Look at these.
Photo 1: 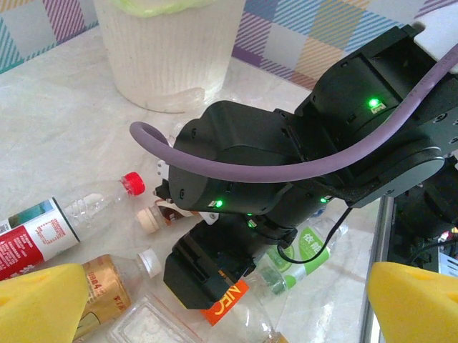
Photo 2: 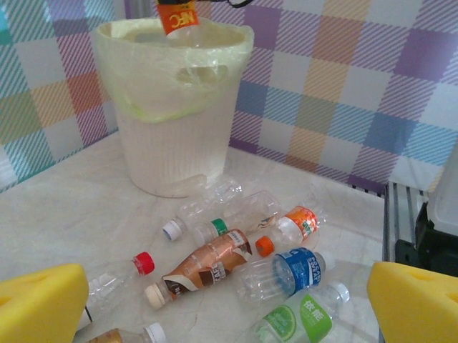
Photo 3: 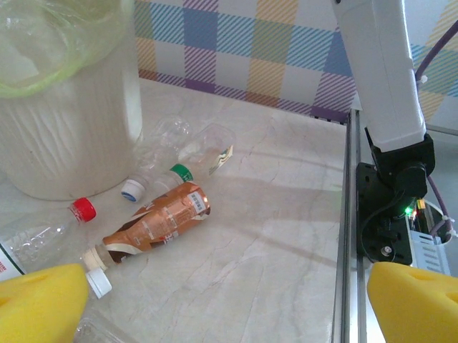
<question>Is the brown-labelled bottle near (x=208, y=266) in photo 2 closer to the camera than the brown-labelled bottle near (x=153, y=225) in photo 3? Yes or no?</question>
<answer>no</answer>
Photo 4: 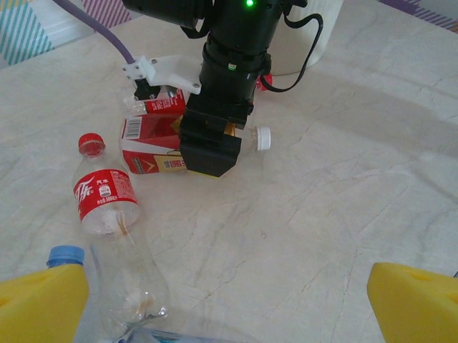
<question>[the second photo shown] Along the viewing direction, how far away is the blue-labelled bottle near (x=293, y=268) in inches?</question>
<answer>15.6</answer>
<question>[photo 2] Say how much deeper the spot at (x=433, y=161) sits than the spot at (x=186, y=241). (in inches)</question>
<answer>5.7</answer>
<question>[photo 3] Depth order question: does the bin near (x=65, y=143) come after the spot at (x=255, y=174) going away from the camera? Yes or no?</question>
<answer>no</answer>
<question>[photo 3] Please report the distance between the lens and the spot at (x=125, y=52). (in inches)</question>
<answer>13.2</answer>
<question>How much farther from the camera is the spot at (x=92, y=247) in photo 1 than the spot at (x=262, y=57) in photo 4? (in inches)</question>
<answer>3.7</answer>
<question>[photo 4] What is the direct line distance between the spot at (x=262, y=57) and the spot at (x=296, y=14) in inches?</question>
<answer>7.4</answer>
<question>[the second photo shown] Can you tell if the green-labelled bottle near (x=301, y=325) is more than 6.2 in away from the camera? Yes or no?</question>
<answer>yes</answer>
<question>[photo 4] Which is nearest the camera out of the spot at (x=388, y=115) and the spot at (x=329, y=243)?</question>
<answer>spot at (x=329, y=243)</answer>
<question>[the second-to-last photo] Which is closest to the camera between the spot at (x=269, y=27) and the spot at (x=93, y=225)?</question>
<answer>spot at (x=93, y=225)</answer>
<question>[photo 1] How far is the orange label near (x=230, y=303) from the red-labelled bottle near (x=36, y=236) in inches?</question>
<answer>8.4</answer>
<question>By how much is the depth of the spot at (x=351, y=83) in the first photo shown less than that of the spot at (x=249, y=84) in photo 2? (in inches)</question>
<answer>22.7</answer>
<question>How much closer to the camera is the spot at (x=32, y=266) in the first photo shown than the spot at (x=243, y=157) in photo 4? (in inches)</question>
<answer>3.6</answer>
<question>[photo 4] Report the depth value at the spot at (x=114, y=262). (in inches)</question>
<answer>12.1</answer>
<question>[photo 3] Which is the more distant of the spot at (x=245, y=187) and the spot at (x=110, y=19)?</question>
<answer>spot at (x=245, y=187)</answer>
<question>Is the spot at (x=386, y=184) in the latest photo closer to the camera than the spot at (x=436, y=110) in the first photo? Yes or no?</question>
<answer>no</answer>
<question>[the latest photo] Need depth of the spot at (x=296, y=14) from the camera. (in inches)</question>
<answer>15.3</answer>
